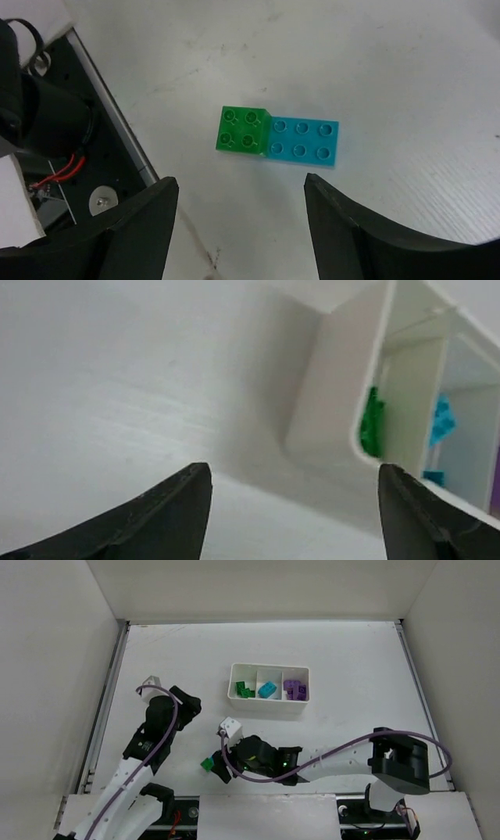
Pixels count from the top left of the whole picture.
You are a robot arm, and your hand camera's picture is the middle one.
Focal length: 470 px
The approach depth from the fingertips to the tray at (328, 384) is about 137 mm.
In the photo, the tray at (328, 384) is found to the right of the gripper.
